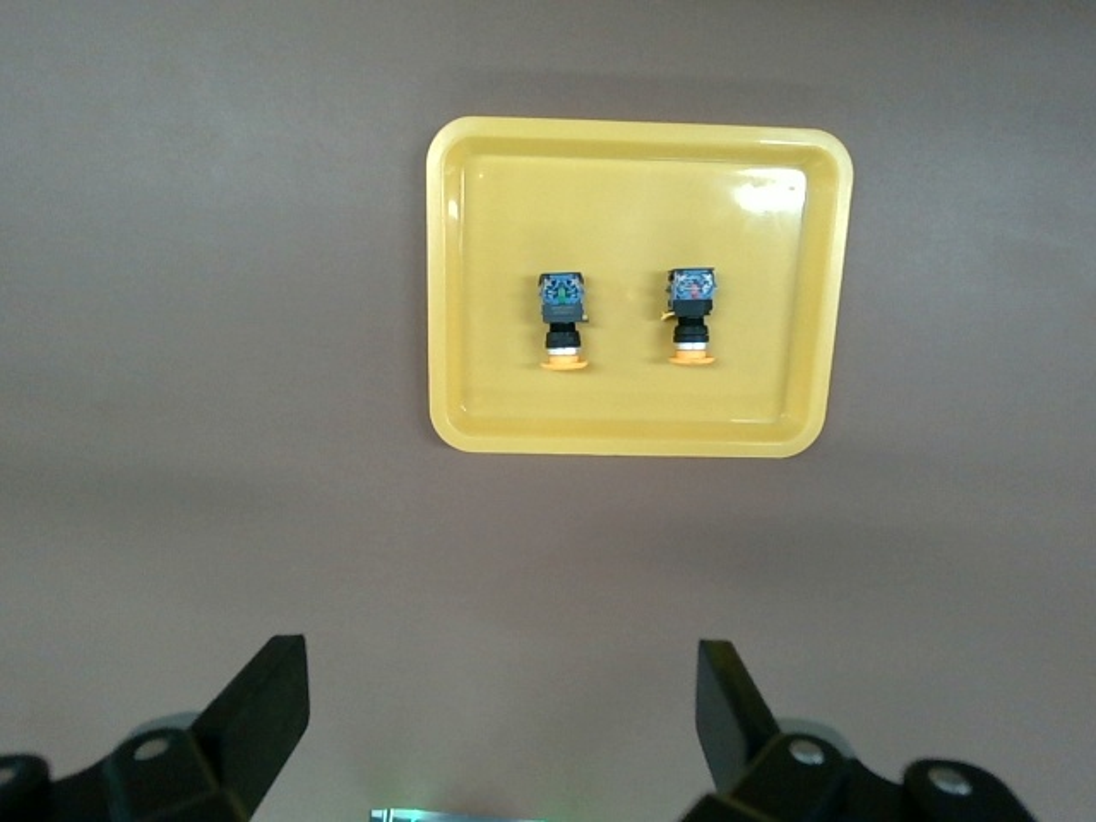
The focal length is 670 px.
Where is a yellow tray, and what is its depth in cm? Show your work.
Location: (622, 204)
Opposite edges: (429, 283), (838, 293)
Apparent size = sqrt((838 - 429)^2 + (293 - 283)^2) = 409 px
Physical size: about 33.1 cm
Depth = focal length * physical size / apparent size = 670 * 33.1 / 409 = 54.2 cm
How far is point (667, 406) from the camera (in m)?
0.582
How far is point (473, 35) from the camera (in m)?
0.511
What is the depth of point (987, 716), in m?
0.653
